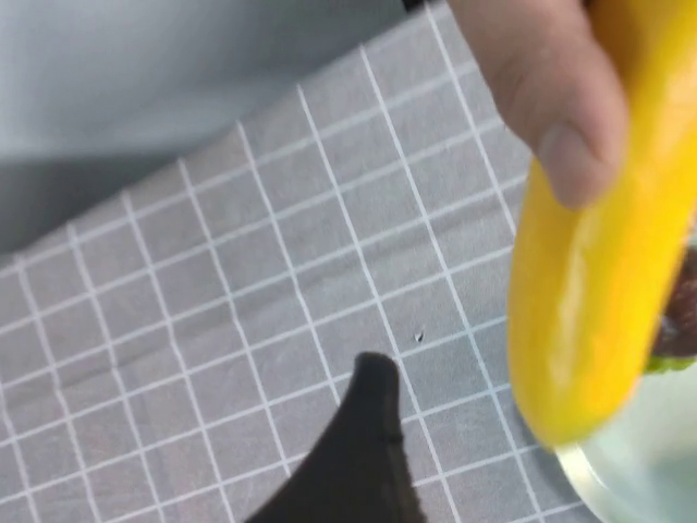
From the camera's point of view, is the spot at pixel (241, 416) more than 80 centimetres away? Answer yes or no.
=> no
Tell me the distance from the viewpoint to the spot at pixel (224, 469). Round it. Spell it out.
=> forty-six centimetres
Could you estimate how far the spot at pixel (457, 112) is from the camera? Round it. Spell it out.
=> forty-three centimetres
